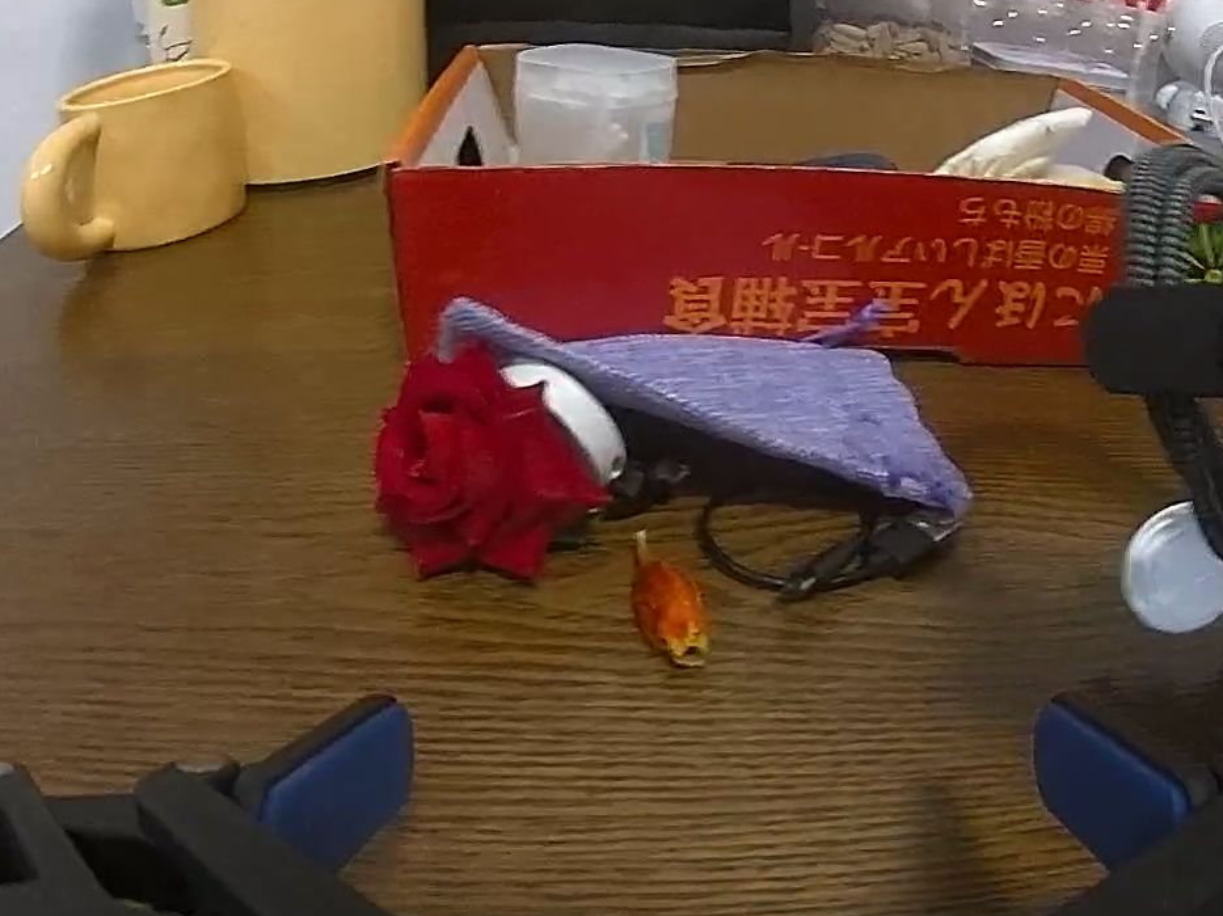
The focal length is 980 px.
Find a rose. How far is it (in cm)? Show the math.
Location: (481, 471)
Endpoints: (408, 372), (536, 571)
Size in pixels = √((536 − 408)² + (571 − 372)²) = 237 px
True size ≈ 5.6 cm
Distance from the camera = focal length × true size / size in pixels = 980 × 5.6 / 237 = 23.2 cm
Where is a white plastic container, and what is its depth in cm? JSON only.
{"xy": [590, 104], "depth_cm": 35.9}
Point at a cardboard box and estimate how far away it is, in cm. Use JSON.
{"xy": [750, 240], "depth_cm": 29.9}
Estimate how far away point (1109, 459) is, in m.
0.293
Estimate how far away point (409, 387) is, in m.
0.220
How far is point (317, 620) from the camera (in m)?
0.214
